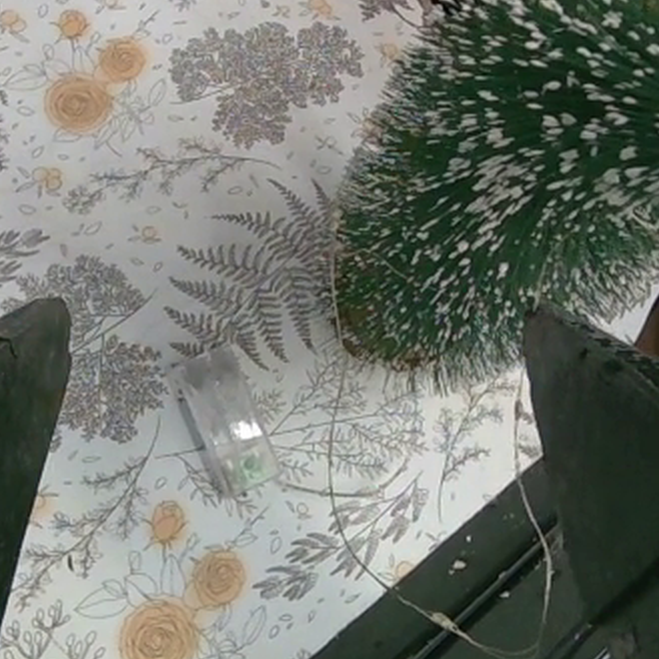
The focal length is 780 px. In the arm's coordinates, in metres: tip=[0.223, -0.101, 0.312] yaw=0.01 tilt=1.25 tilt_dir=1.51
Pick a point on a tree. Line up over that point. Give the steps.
Tree: pixel (611, 81)
Where the gripper would land: (174, 452)
Gap right in the image ≈ 0.071 m
Gap up in the image ≈ 0.057 m
Image right, in the arm's axes = (cos(yaw), sin(yaw)) = (cos(0.01), sin(0.01)) = (1.000, 0.010)
Image up, in the arm's axes = (-sin(yaw), cos(yaw)) = (-0.010, 1.000)
Move = gap right × image right + gap up × image up = 0.071 × (1.000, 0.010) + 0.057 × (-0.010, 1.000) = (0.070, 0.058) m
New position = tip + move = (0.223, -0.101) + (0.070, 0.058) = (0.293, -0.043) m
Distance to move = √(0.070² + 0.058²) = 0.091 m
Lined up to begin with (within 0.02 m)? 0.091 ≥ 0.02, so no
